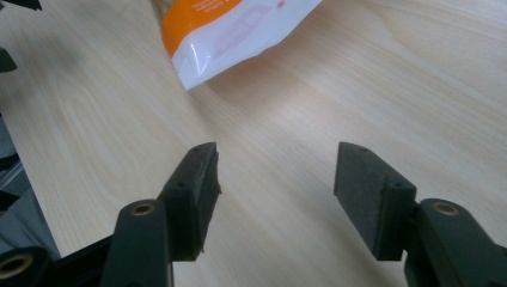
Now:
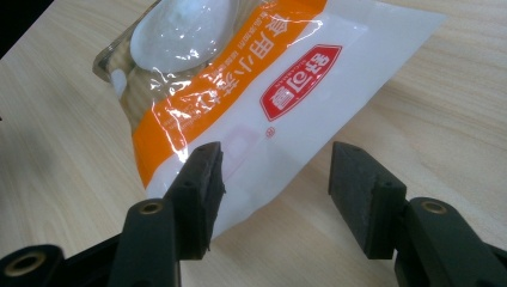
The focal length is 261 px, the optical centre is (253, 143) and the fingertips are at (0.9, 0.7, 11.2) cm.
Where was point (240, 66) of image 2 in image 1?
out of view
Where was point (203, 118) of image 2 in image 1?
[225, 4]
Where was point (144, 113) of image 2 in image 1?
[174, 0]
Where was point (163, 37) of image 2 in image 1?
out of view
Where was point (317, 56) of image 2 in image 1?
out of view
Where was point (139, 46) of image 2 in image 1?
out of view
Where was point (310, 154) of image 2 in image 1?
[310, 7]
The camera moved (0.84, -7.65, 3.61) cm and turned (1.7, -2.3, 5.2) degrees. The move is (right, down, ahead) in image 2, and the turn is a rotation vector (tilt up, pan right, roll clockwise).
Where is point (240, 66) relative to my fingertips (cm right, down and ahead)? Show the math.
Match in image 1: out of view, so can't triangulate
Estimated depth: about 15.6 cm
Right of the camera = (x - centre x) * depth / focal length = (240 - 253) * 15.6 / 261 = -0.8 cm
Down from the camera = (y - centre y) * depth / focal length = (66 - 143) * 15.6 / 261 = -4.6 cm
Offset = (right, down, depth) - fingertips = (-0.8, -4.6, 15.6) - (0.9, 0.7, 11.2) = (-1.7, -5.3, 4.4) cm
Between the fingers? no
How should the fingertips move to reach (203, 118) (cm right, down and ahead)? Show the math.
Match in image 1: (225, 4)
Lens distortion: small
Corrected for the turn = (225, 4) rotated by (-1.7, 2.3, -5.2) degrees = (224, 17)
Disparity in y = 17 - 118 = -101 px
Pixels from centre = 17 - 143 = -126 px
Depth = (focal length * move down - pixels from centre * move ahead) / disparity = (261 * (-7.65) - (-126) * 3.61) / (-101) = (-1996.65 - (-454.86)) / (-101) = -1541.79 / (-101) = 15.3 cm
Right of the camera = (x - centre x) * depth / focal length = (203 - 253) * 15.3 / 261 = -2.9 cm
Down from the camera = (y - centre y) * depth / focal length = (118 - 143) * 15.3 / 261 = -1.5 cm
Offset = (right, down, depth) - fingertips = (-2.9, -1.5, 15.3) - (0.9, 0.7, 11.2) = (-3.8, -2.2, 4.1) cm
Between the fingers? no
